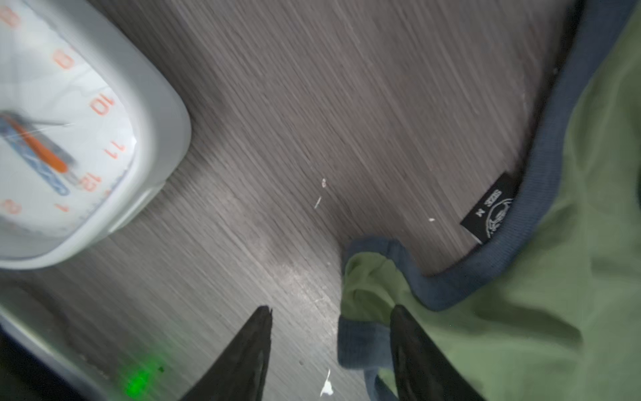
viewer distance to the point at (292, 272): 13.5 centimeters
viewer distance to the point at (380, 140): 12.5 centimeters
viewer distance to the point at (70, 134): 8.4 centimeters
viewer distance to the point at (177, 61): 11.0 centimeters
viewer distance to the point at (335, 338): 14.7 centimeters
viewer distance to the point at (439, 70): 12.0 centimeters
